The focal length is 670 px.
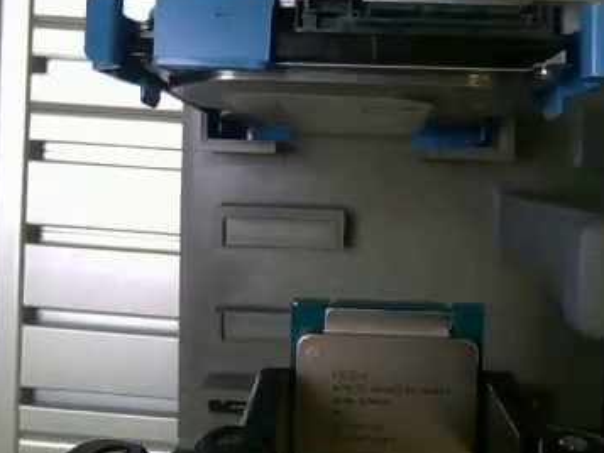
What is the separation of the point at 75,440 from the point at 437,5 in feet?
0.906

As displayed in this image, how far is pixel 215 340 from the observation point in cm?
30.6

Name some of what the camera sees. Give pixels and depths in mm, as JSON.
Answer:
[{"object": "cpu", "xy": [384, 411], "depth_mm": 140}, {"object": "grey fixture", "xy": [466, 247], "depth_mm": 297}]

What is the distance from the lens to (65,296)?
0.321 meters

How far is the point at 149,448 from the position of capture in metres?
0.324

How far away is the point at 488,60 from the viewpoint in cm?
14.6

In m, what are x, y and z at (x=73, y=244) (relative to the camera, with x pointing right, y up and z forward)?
(-0.108, -0.008, 0.321)

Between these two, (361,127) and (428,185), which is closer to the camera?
(361,127)

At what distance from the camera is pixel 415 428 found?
139mm

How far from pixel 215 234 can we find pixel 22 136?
0.105 m

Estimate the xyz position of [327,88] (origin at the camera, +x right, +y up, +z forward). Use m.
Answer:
(0.006, 0.035, 0.165)

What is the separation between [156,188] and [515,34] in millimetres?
205

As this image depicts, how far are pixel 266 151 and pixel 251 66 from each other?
0.391ft

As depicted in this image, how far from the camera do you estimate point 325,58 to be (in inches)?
5.85

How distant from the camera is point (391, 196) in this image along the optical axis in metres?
0.298

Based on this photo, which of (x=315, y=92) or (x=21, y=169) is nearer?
(x=315, y=92)

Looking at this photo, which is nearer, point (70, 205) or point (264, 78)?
point (264, 78)

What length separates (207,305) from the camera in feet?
1.012
